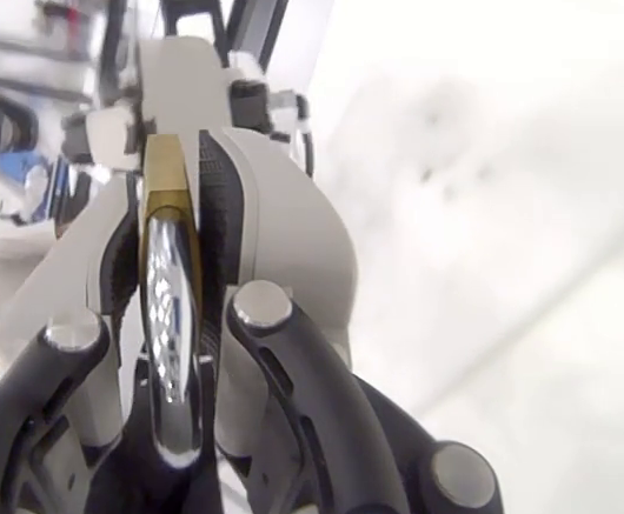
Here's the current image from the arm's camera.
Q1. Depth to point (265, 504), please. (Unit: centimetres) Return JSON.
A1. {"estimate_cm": 9.0}

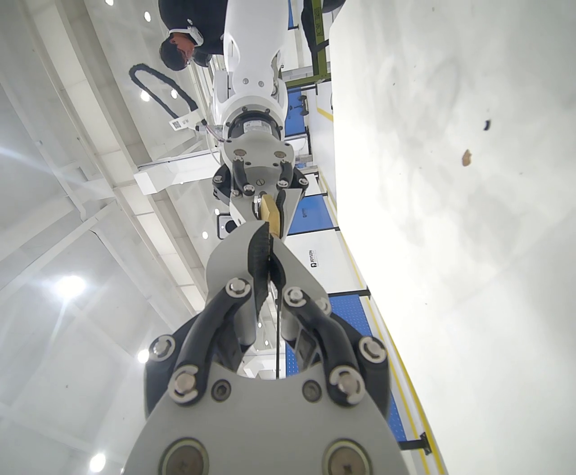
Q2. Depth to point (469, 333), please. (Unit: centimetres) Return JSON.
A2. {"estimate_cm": 19.6}

